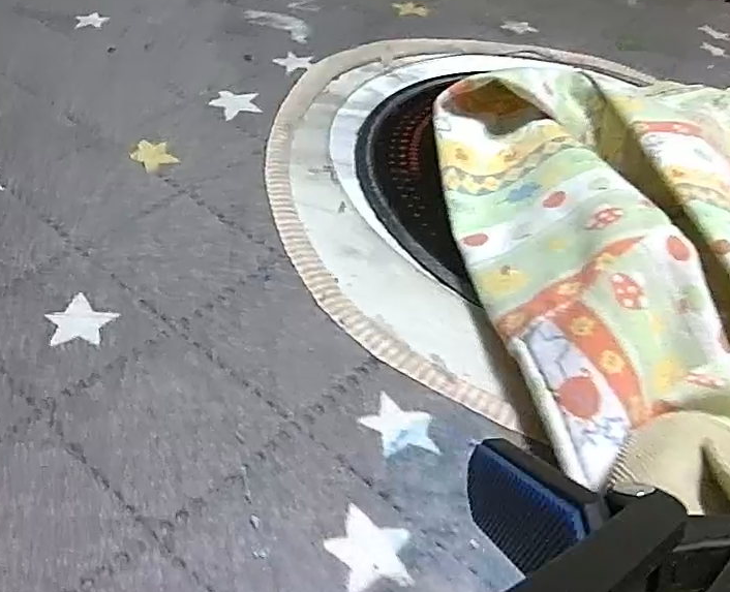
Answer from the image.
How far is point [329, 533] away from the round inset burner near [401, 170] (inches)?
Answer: 7.6 in
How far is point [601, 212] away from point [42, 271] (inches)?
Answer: 8.2 in
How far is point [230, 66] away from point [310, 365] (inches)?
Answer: 8.9 in
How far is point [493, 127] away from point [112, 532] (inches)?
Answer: 9.3 in
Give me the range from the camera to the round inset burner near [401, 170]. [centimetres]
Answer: 35.6 cm
